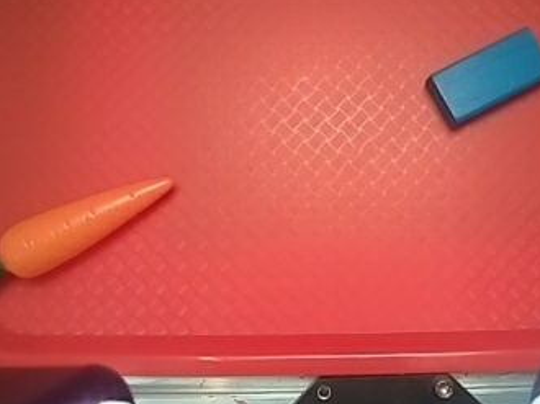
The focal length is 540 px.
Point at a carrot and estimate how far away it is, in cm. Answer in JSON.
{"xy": [69, 233], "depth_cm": 27.9}
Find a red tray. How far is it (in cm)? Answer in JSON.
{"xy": [308, 349], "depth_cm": 27.9}
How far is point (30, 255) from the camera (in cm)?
27.7
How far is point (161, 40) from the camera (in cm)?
30.3
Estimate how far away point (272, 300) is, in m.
0.291
